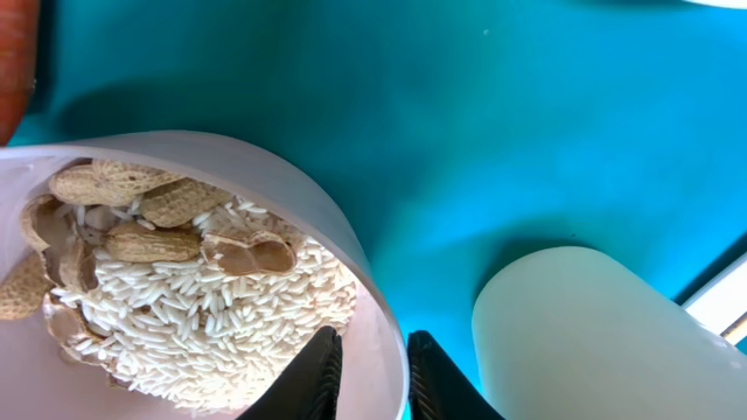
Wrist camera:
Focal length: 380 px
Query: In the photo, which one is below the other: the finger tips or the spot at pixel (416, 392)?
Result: The spot at pixel (416, 392).
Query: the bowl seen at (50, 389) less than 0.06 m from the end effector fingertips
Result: No.
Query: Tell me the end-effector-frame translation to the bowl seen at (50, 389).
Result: Left by 0.096 m / down by 0.025 m / forward by 0.006 m.
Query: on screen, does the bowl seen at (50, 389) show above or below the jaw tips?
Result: Below.
